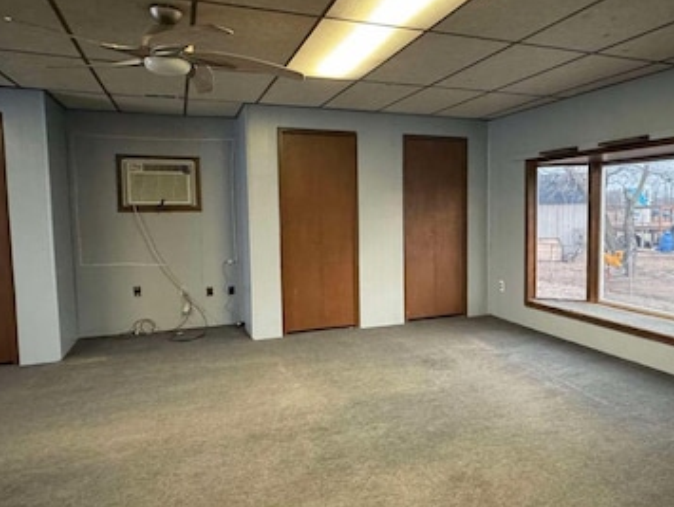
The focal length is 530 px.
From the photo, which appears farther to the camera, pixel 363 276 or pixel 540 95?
pixel 363 276

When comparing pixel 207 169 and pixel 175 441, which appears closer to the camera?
pixel 175 441

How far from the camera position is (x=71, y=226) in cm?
618

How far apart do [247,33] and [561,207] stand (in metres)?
4.05

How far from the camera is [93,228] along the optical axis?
6.30m

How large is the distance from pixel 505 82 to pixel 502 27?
4.74 feet

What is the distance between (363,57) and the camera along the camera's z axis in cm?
391

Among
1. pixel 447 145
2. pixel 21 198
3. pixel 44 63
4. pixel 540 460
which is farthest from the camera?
pixel 447 145

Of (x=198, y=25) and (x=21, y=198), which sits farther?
(x=21, y=198)

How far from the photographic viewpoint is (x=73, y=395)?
14.4ft

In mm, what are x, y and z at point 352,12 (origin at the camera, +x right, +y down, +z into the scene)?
(110, -1357, 2979)

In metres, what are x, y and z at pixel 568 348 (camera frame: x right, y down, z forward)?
(2.30, 0.94, 4.90)

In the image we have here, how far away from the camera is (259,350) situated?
5.47 m

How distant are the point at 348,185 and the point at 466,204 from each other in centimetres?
156

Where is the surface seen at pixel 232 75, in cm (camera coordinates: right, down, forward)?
(-80, -146, 447)

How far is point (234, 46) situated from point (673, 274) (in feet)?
15.0

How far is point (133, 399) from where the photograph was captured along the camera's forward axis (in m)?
4.21

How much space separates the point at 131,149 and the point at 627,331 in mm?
5531

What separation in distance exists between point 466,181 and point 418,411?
3661 mm

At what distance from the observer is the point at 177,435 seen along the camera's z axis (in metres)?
3.48

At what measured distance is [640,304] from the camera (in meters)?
5.03

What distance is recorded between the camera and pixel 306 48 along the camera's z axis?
12.1 feet

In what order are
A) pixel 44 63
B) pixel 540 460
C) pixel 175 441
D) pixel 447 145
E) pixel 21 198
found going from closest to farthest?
pixel 540 460
pixel 175 441
pixel 44 63
pixel 21 198
pixel 447 145
